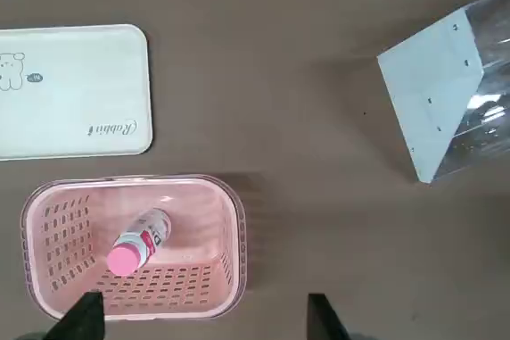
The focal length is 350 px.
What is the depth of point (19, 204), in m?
0.63
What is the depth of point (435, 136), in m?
0.52
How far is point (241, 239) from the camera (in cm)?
45.9
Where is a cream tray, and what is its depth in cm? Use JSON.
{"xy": [60, 90], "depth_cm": 60.3}
